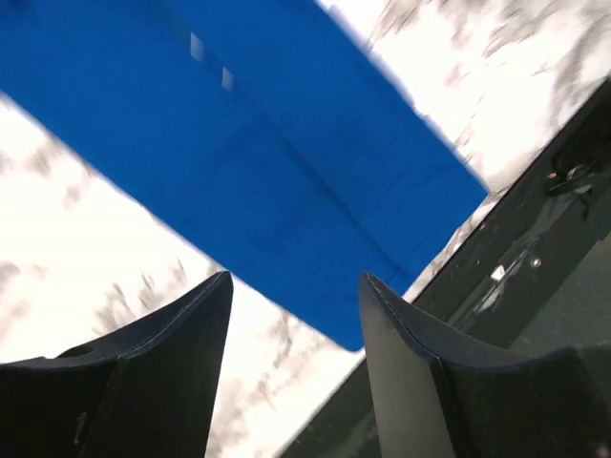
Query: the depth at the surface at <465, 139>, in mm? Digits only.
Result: 361
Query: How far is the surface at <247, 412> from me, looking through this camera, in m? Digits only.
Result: 0.360
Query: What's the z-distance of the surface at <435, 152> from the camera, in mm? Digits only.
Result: 353
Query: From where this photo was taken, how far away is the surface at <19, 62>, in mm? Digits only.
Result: 272
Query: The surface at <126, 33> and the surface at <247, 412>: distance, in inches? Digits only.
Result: 13.6
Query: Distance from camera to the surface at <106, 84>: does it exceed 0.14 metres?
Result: yes
